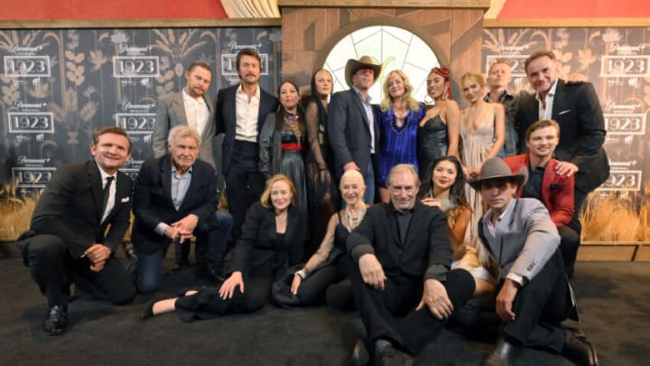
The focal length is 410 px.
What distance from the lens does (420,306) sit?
1790 millimetres

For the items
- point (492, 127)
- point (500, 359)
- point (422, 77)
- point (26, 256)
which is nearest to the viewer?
point (500, 359)

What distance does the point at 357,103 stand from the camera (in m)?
2.97

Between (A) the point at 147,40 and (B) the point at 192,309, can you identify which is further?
(A) the point at 147,40

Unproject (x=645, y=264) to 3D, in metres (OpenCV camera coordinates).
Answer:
(2.61, 0.66, 3.38)

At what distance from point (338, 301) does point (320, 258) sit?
0.89 ft

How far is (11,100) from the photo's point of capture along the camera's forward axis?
14.2 feet

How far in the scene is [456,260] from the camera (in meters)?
2.35

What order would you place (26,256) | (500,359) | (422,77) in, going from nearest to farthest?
(500,359), (26,256), (422,77)

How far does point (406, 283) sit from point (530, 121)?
1.61 m

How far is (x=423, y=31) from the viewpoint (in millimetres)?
3916

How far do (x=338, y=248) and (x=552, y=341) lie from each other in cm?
121

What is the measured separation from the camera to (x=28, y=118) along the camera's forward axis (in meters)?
4.32

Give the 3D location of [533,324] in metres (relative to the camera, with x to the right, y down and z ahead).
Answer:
(0.90, 0.61, 1.79)

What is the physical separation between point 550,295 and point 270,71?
3250 mm

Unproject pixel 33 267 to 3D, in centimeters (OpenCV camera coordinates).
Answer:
(-153, 45, 218)

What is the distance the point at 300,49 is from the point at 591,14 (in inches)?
160

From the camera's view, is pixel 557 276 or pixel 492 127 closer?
pixel 557 276

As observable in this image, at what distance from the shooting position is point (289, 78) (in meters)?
3.95

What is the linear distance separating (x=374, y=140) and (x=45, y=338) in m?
2.27

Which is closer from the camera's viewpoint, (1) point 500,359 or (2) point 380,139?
(1) point 500,359

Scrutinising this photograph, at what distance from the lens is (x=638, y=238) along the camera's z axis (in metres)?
3.67

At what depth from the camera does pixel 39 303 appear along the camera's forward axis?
8.40ft
